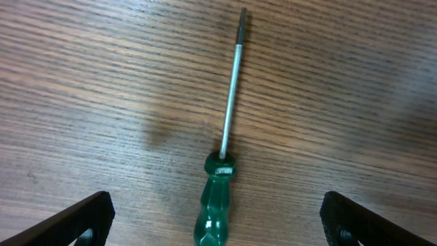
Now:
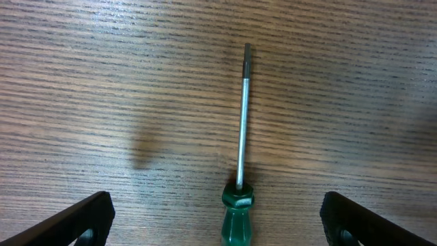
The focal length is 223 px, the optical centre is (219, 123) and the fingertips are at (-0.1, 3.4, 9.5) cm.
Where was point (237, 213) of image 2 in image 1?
[217, 181]
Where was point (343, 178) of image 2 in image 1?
[326, 160]
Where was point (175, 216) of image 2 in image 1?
[158, 181]
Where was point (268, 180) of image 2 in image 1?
[252, 154]
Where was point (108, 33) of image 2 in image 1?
out of view
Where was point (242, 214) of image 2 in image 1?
[221, 182]
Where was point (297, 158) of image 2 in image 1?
[283, 135]
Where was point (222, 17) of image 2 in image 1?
out of view
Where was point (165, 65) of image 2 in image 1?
[159, 24]
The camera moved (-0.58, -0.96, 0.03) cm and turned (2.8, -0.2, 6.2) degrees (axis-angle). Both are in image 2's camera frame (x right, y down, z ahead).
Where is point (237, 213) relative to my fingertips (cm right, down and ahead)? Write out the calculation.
In image 1: (217, 181)
Lens distortion: small
Corrected for the turn = (217, 181) rotated by (-2.8, 0.2, -6.2) degrees = (225, 193)
Shift in y = 193 - 213 = -20 px
Pixels from centre = 193 - 123 = 70 px
Depth = (focal length × move down - pixels from centre × move ahead) / shift = (223 × (-0.96) - 70 × 0.03) / (-20) = (-214.08 - 2.1) / (-20) = -216.18 / (-20) = 10.8 cm
Right of the camera = (x - centre x) × depth / focal length = (237 - 219) × 10.8 / 223 = 0.9 cm
Down from the camera = (y - centre y) × depth / focal length = (213 - 123) × 10.8 / 223 = 4.4 cm
From the fingertips = (right, down, depth) - fingertips = (0.9, 4.4, 10.8) - (-0.1, 3.4, 9.5) = (1.0, 1.0, 1.3) cm
Between the fingers? maybe
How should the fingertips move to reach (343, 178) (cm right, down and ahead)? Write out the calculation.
In image 1: (326, 160)
Lens distortion: small
Corrected for the turn = (326, 160) rotated by (-2.8, 0.2, -6.2) degrees = (332, 159)
Shift in y = 159 - 178 = -19 px
Pixels from centre = 159 - 123 = 36 px
Depth = (focal length × move down - pixels from centre × move ahead) / shift = (223 × (-0.96) - 36 × 0.03) / (-19) = (-214.08 - 1.08) / (-19) = -215.16 / (-19) = 11.3 cm
Right of the camera = (x - centre x) × depth / focal length = (343 - 219) × 11.3 / 223 = 6.3 cm
Down from the camera = (y - centre y) × depth / focal length = (178 - 123) × 11.3 / 223 = 2.8 cm
From the fingertips = (right, down, depth) - fingertips = (6.3, 2.8, 11.3) - (-0.1, 3.4, 9.5) = (6.4, -0.6, 1.8) cm
Between the fingers? no
